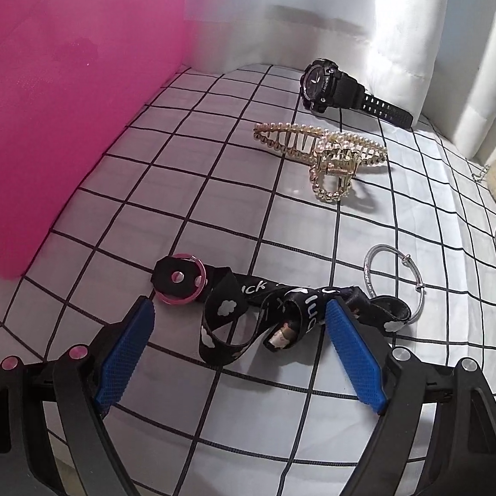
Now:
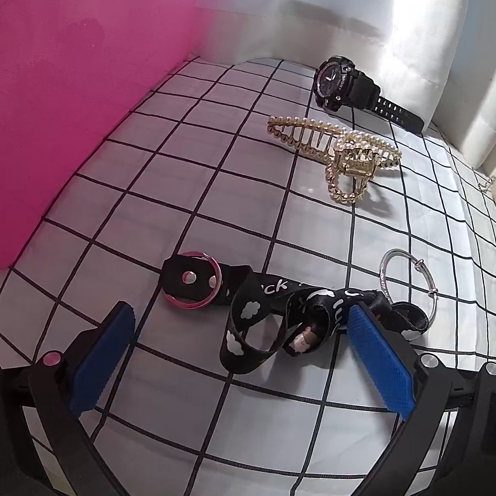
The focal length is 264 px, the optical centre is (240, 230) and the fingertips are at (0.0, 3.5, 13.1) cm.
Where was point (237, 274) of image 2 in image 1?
[219, 274]
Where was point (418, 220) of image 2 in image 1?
[406, 214]
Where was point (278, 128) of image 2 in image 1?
[264, 134]
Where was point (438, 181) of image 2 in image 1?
[428, 174]
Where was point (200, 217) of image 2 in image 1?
[192, 222]
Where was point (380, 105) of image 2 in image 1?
[368, 103]
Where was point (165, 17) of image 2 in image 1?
[153, 34]
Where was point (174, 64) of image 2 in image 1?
[166, 77]
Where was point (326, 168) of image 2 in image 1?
[310, 169]
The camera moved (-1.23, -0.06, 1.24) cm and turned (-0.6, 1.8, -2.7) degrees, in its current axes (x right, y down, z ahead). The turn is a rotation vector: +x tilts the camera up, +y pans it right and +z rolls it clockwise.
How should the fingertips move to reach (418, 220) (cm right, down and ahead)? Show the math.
Same point in image 1: (406, 214)
Lens distortion: too large to triangulate
Estimated depth ≈ 17.2 cm
Right of the camera ≈ 14.0 cm
Down from the camera ≈ -0.7 cm
From the fingertips = (right, down, depth) - fingertips = (14.0, -0.7, 17.2) - (0.0, 3.5, 13.1) = (14.0, -4.2, 4.1) cm
Between the fingers? no
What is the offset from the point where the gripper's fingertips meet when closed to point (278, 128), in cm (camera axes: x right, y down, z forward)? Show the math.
Same point in image 1: (264, 134)
Lens distortion: small
With the camera's turn undone = (264, 134) rotated by (0.6, -1.8, 2.7) degrees = (260, 132)
Disparity in x = 260 - 278 = -18 px
Pixels from centre = 260 - 240 = 20 px
Depth = (focal length · move right - pixels from centre · move ahead) / disparity = (264 · (-1.23) - 20 · 1.24) / (-18) = (-324.72 - 24.8) / (-18) = -349.52 / (-18) = 19.4 cm
Right of the camera ≈ 3.0 cm
Down from the camera ≈ -8.0 cm
From the fingertips = (right, down, depth) - fingertips = (3.0, -8.0, 19.4) - (0.0, 3.5, 13.1) = (3.0, -11.5, 6.3) cm
Between the fingers? no
